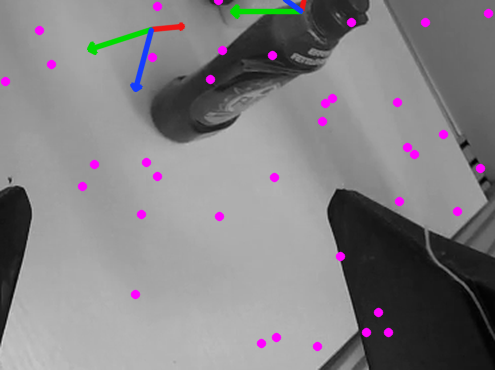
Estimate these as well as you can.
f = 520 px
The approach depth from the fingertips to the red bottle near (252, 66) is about 19.1 cm.
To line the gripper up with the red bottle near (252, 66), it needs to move 4.4 cm to the right.
